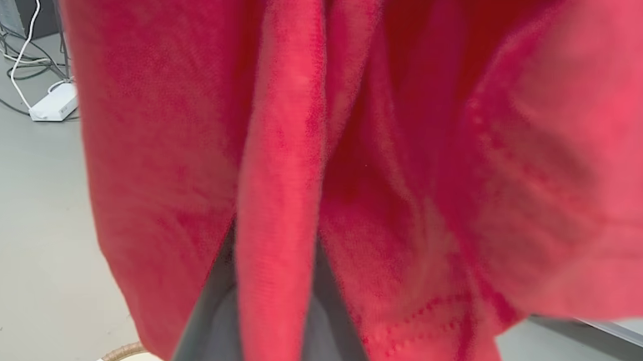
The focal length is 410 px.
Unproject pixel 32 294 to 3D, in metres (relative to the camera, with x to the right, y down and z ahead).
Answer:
(-0.473, 0.188, 0.614)

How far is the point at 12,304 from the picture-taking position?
59.4 centimetres

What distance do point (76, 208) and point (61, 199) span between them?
0.050m

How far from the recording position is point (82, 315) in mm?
597

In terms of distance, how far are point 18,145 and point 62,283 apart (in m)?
0.514

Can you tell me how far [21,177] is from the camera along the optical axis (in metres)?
0.842

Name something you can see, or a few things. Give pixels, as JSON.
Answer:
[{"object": "red cloth", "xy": [495, 92]}]

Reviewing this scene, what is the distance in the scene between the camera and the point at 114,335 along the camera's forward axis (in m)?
0.578

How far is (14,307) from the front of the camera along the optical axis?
590mm

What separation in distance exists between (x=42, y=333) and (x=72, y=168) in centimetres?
44.3

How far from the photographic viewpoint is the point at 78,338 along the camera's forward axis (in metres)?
0.567

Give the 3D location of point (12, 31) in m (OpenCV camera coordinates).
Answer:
(-1.280, -0.624, 1.535)

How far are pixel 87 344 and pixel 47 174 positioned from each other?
0.487m

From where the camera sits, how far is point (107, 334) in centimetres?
57.8

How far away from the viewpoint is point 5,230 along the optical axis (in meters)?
0.714
